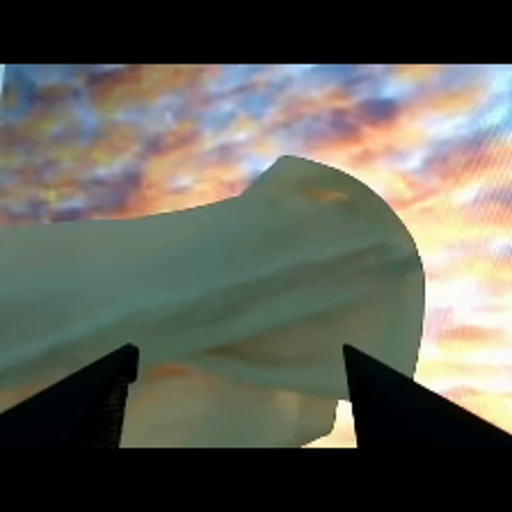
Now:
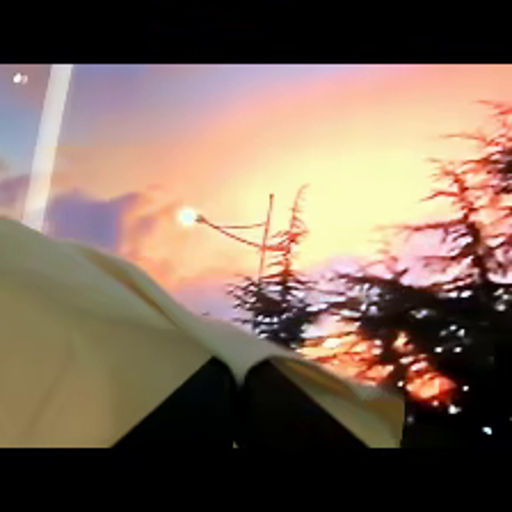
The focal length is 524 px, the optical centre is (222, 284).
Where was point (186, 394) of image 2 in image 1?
on the gripper
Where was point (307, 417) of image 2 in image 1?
on the gripper
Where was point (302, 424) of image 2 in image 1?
on the gripper
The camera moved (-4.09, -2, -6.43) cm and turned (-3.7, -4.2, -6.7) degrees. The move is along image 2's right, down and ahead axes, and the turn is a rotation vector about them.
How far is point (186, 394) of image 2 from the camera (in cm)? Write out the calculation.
Same point in image 1: it moves with the camera, so can't triangulate
Depth ≈ 12.6 cm
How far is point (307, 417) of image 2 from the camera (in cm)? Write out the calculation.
Same point in image 1: it moves with the camera, so can't triangulate
Depth ≈ 11.4 cm
